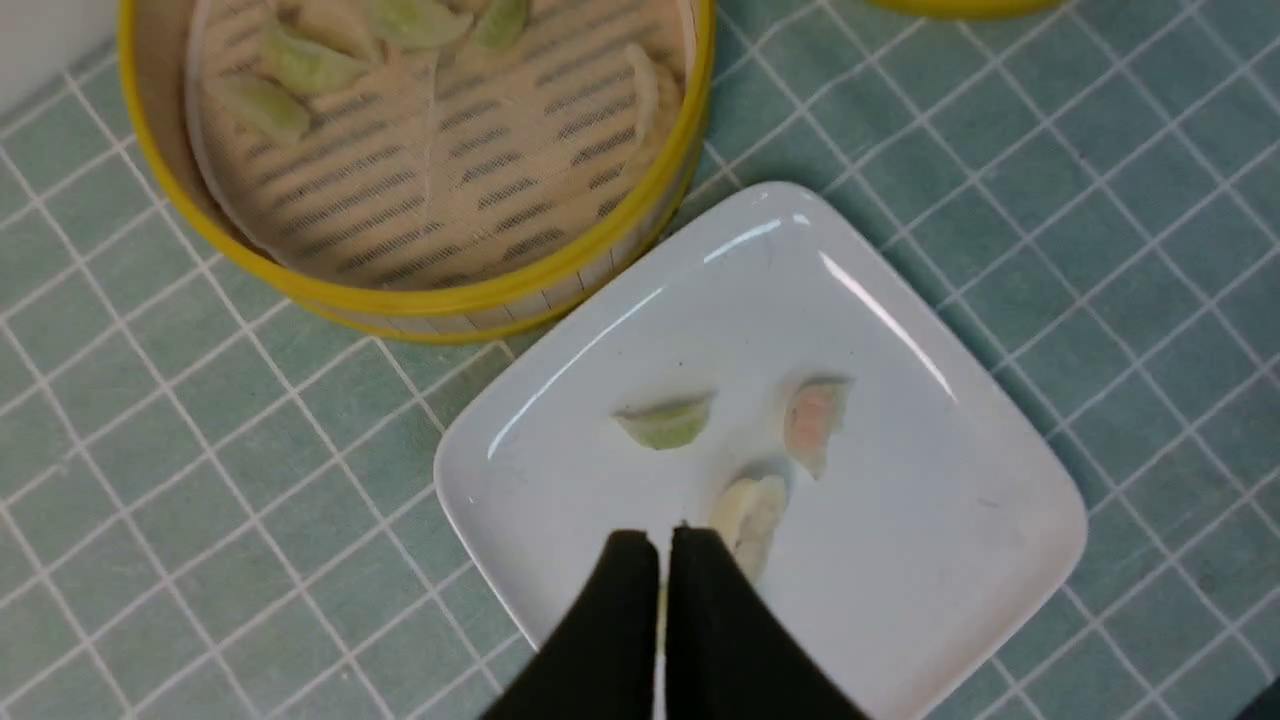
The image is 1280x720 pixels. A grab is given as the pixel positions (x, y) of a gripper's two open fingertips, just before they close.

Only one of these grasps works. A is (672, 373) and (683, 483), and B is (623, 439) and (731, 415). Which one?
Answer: A

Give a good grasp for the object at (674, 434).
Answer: [[655, 381], [687, 479]]

